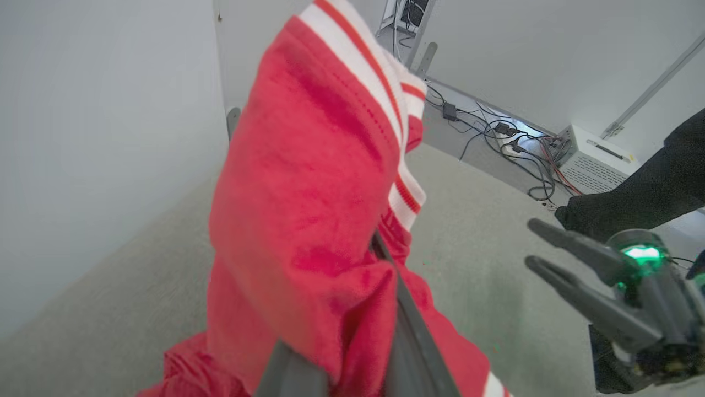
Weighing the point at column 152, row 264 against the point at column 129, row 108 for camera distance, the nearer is the point at column 152, row 264.
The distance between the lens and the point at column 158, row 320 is 211mm.
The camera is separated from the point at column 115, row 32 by 267mm.
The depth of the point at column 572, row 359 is 300mm.
